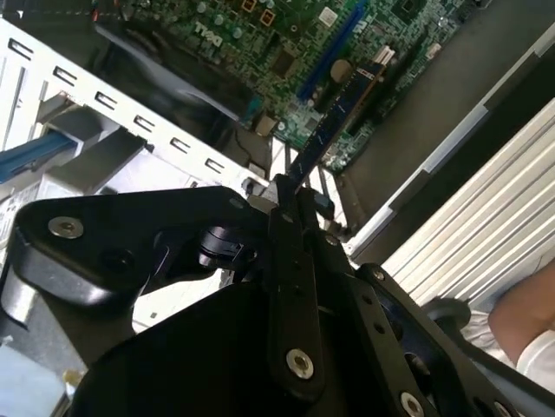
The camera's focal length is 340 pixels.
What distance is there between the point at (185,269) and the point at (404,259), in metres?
0.394 m
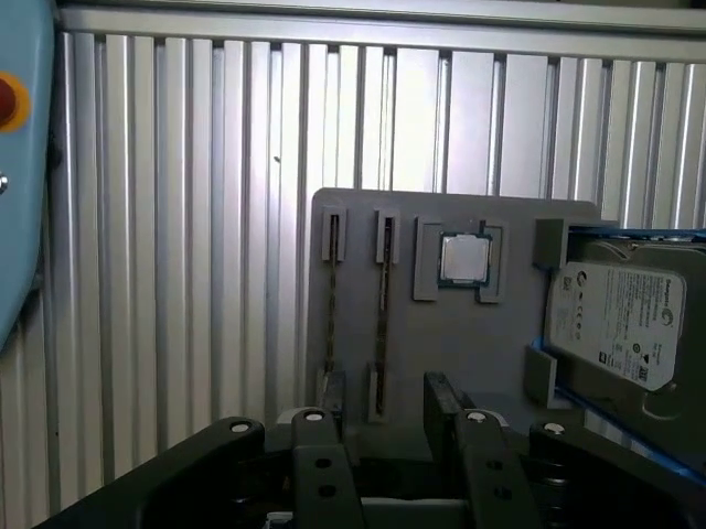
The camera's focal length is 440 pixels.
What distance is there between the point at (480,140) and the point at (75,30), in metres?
0.291 m
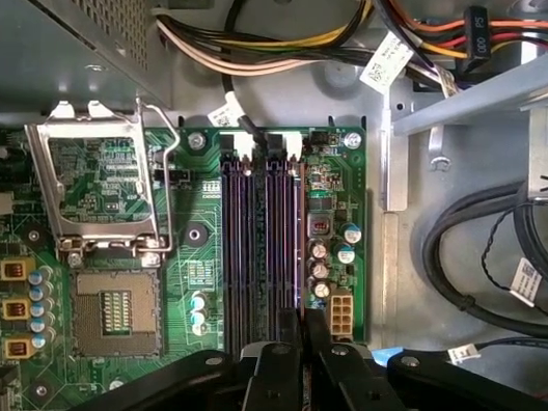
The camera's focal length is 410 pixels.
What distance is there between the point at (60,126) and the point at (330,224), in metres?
0.121 m
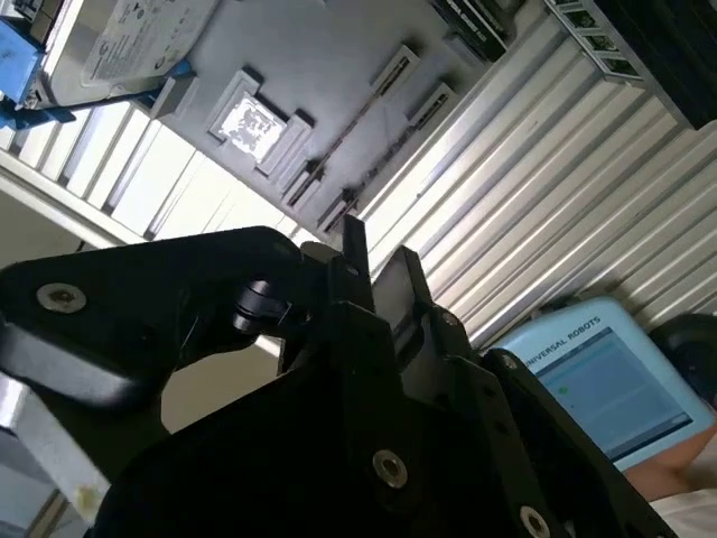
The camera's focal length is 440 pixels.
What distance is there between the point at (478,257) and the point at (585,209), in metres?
0.096 m
